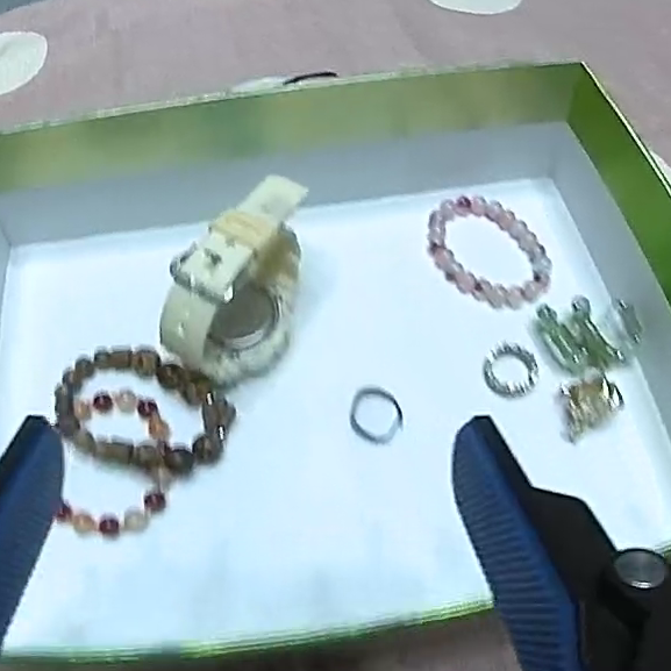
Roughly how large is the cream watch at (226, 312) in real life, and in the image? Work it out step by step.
Physical span: about 6.9 cm
Edge pixels: (215, 380), (247, 198)
Span in pixels = sqrt((247 - 215)^2 + (380 - 198)^2) = 185 px
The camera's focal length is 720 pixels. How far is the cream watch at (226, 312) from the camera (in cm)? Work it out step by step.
Depth = focal length * physical span / span in pixels = 720 * 6.9 / 185 = 26.9 cm
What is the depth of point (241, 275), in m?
0.243
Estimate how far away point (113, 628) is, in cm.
21.6
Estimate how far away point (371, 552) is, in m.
0.229
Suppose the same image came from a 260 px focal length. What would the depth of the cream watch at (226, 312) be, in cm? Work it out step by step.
Depth = focal length * physical span / span in pixels = 260 * 6.9 / 185 = 9.7 cm
